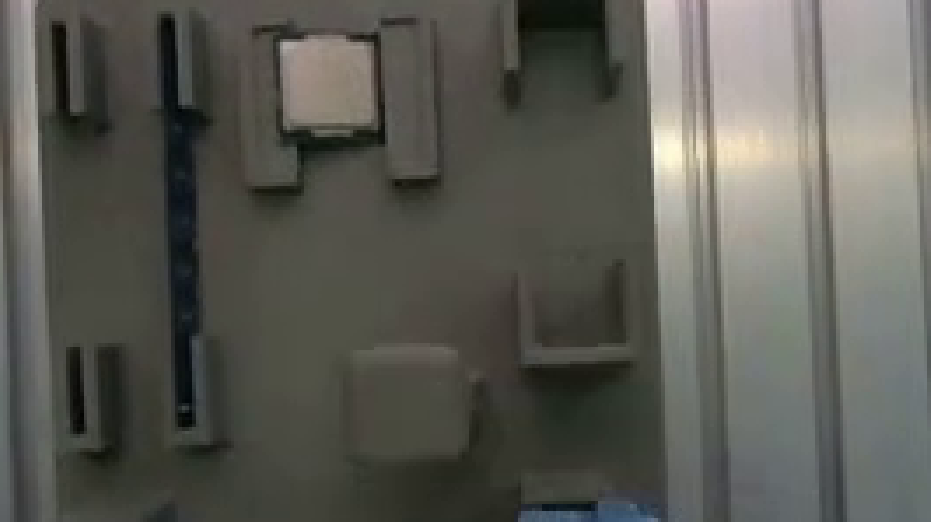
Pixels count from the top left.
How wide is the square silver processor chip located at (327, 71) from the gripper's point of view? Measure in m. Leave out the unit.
0.031
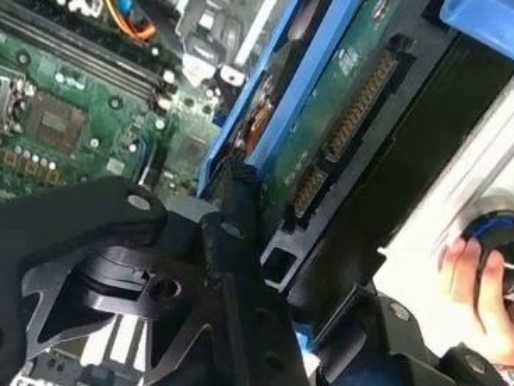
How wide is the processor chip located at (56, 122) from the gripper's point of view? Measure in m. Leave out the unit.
0.042
